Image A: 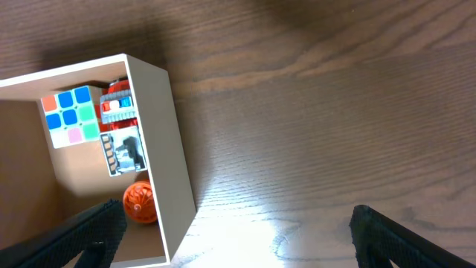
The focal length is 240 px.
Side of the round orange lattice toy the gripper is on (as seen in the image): right
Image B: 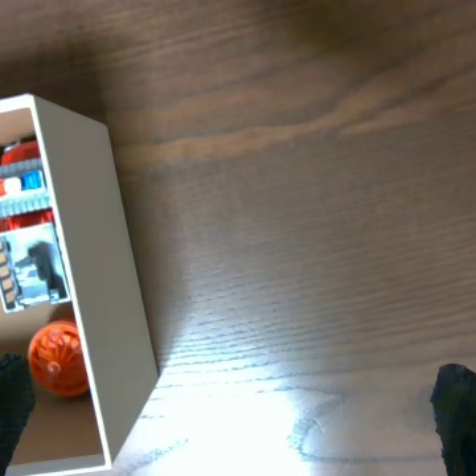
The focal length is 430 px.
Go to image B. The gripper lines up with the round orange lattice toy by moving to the left.
